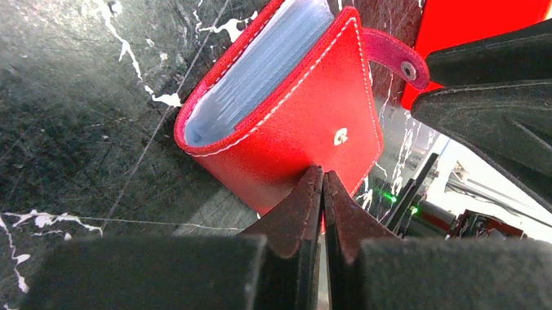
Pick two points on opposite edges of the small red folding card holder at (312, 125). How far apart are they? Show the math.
Physical span ≈ 7.4 cm
Opposite edges: (236, 193), (360, 22)
Span in pixels = √((360 − 236)² + (193 − 22)²) = 211 px
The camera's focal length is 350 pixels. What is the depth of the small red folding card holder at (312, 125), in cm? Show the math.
Distance = focal length × physical span ÷ span in pixels = 350 × 7.4 ÷ 211 = 12.3 cm
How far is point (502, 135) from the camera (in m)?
0.14
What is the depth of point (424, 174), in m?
0.49
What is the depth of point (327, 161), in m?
0.15
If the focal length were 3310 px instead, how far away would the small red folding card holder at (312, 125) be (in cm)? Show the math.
Distance = focal length × physical span ÷ span in pixels = 3310 × 7.4 ÷ 211 = 116.1 cm
